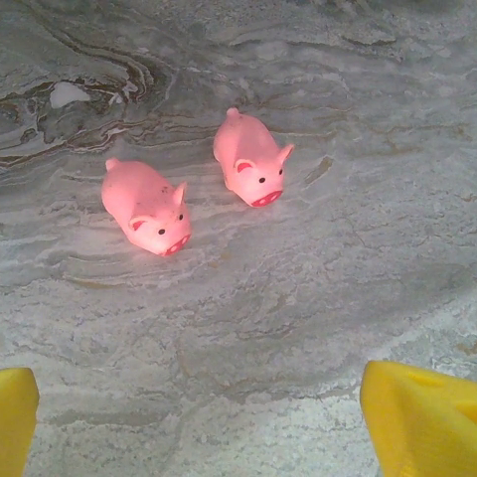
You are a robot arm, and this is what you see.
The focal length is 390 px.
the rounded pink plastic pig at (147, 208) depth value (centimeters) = 17
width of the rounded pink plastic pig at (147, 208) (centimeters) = 4
